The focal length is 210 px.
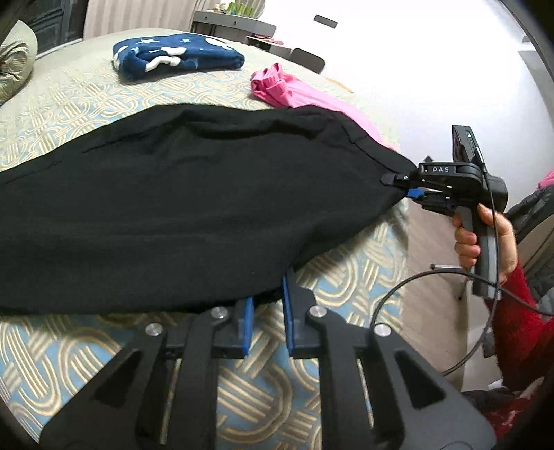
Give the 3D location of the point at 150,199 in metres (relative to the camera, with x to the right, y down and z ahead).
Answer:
(-0.088, -0.016, 0.141)

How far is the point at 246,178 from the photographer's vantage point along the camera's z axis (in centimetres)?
18.0

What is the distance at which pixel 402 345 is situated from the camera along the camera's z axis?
0.054 m

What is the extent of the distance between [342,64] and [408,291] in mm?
2156

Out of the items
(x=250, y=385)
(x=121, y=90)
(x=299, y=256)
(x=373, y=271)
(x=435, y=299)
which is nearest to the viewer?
(x=250, y=385)

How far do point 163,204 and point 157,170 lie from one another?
0.037 meters

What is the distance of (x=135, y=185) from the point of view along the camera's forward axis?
0.142m

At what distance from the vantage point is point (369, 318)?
0.158 meters

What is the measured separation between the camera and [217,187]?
165mm

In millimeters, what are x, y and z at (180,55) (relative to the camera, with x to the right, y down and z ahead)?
(-181, -337, 308)

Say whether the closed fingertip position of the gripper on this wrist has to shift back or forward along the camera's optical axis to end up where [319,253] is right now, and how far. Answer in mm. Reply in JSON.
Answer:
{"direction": "forward", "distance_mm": 34}

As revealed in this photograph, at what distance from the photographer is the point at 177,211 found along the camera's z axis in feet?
0.469

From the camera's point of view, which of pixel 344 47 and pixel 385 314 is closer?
pixel 385 314

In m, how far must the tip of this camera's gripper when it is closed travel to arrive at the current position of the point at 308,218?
0.069

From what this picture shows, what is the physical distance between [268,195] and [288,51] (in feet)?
7.619

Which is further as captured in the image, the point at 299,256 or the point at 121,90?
the point at 121,90

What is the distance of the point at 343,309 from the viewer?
15.4cm

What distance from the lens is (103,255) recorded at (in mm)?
106

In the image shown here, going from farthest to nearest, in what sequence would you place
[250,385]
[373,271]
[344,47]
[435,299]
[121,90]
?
1. [344,47]
2. [435,299]
3. [121,90]
4. [373,271]
5. [250,385]

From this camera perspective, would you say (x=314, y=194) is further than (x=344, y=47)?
No

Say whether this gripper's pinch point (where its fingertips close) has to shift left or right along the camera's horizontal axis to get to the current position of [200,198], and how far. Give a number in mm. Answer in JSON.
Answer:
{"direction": "left", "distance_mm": 52}

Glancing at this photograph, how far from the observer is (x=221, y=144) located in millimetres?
199

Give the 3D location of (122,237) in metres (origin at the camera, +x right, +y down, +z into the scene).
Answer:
(-0.097, 0.011, 0.117)

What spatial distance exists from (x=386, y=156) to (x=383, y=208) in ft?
0.499

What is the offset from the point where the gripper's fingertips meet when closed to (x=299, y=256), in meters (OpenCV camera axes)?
(0.022, -0.009, 0.023)

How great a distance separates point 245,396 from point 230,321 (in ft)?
0.248

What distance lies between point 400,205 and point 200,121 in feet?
0.943
